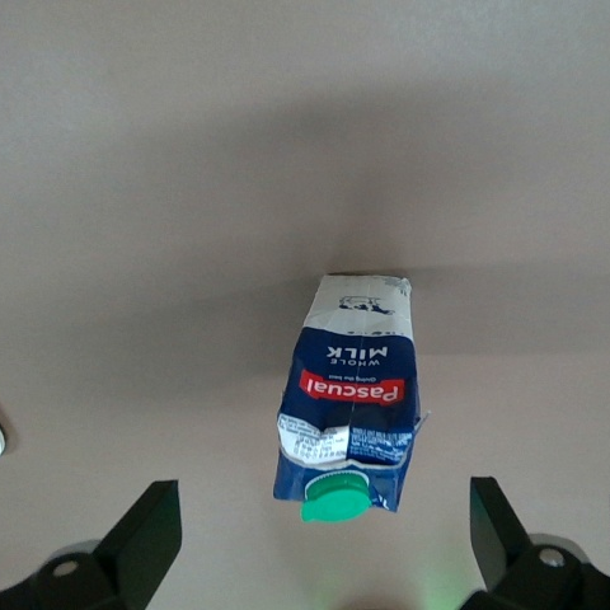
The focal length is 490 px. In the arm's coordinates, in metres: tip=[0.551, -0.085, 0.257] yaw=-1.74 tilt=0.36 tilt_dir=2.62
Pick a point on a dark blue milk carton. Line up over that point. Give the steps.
Dark blue milk carton: pixel (350, 420)
Spot straight below the gripper: (380, 240)
Error right in the picture ≈ -0.001 m
Error up in the picture ≈ -0.026 m
Picture right, in the arm's axes = (cos(yaw), sin(yaw)) = (cos(-1.74), sin(-1.74)) = (-0.168, -0.986)
Picture up, in the arm's axes = (-sin(yaw), cos(yaw)) = (0.986, -0.168)
Move = error right · picture right + error up · picture up = -0.001 · (-0.168, -0.986) + (-0.026) · (0.986, -0.168) = (-0.025, 0.005) m
New position = tip + move = (0.551, -0.085) + (-0.025, 0.005) = (0.526, -0.080) m
Distance to move = √((-0.025)² + 0.005²) = 0.025 m
Lined up before moving (within 0.02 m)? 0.025 ≥ 0.02, so no
